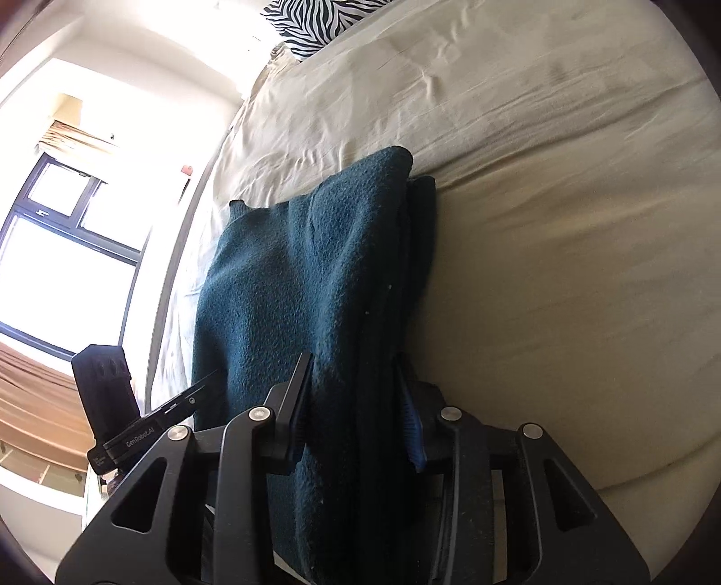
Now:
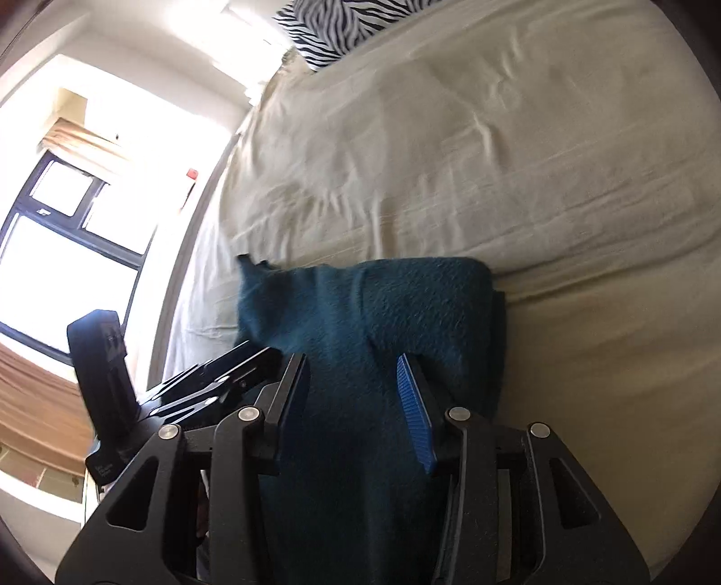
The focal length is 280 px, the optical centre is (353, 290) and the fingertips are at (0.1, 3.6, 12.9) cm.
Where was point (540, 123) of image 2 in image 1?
[472, 67]
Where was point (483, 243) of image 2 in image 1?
[419, 151]
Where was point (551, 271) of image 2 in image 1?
[472, 158]
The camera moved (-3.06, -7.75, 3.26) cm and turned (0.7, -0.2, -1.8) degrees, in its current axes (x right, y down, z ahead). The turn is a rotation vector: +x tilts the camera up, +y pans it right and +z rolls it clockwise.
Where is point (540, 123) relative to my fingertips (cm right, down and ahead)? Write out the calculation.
In image 1: (472, 67)
Lens distortion: too large to triangulate
Depth by eye ≈ 16.3 cm
Right of the camera ≈ 15.5 cm
Down from the camera ≈ -13.9 cm
From the fingertips = (right, down, depth) - fingertips = (15.5, -13.9, 16.3) - (0.1, 3.6, 12.9) = (15.4, -17.5, 3.4) cm
If I closed now, would that point be between the fingertips? no
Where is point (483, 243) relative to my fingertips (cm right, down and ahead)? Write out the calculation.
In image 1: (419, 151)
Lens distortion: too large to triangulate
Depth by eye ≈ 17.7 cm
Right of the camera ≈ 9.0 cm
Down from the camera ≈ -3.3 cm
From the fingertips = (right, down, depth) - fingertips = (9.0, -3.3, 17.7) - (0.1, 3.6, 12.9) = (8.9, -6.9, 4.8) cm
If I closed now, would that point be between the fingertips? no
